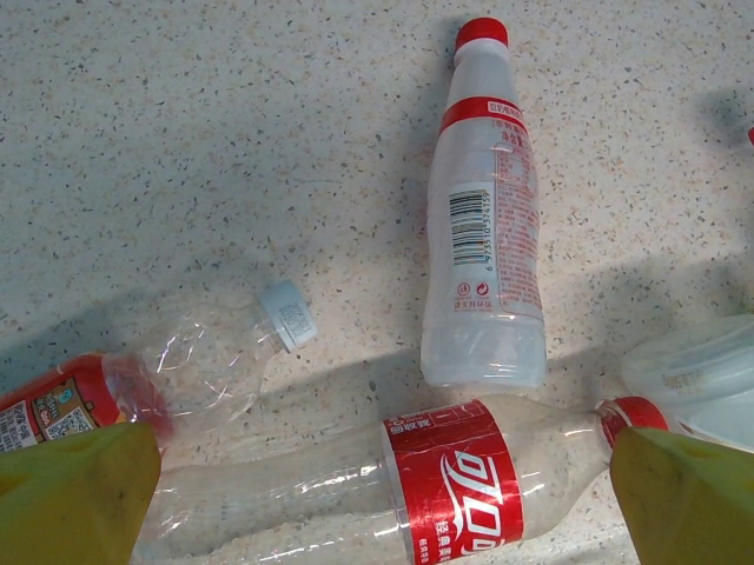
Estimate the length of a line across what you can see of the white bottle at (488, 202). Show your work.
Physical size ≈ 5.0 cm
Edges: (429, 202), (536, 202)
Apparent size = 536 − 429 = 107 px
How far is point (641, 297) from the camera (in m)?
0.263
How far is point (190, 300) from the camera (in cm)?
24.1
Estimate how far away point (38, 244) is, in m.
0.240
